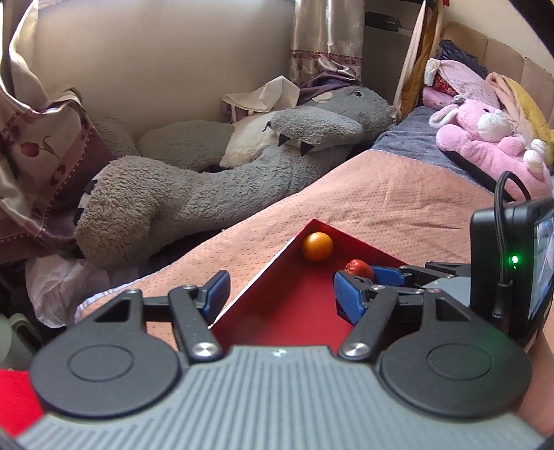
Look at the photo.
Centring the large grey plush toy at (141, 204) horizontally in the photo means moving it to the right.
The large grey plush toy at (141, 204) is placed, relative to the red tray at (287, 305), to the left in this shot.
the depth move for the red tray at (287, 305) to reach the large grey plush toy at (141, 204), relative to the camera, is farther
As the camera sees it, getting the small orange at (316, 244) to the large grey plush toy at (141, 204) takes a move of 364 mm left, 54 mm up and 278 mm forward.
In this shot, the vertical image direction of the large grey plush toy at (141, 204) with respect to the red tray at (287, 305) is up.
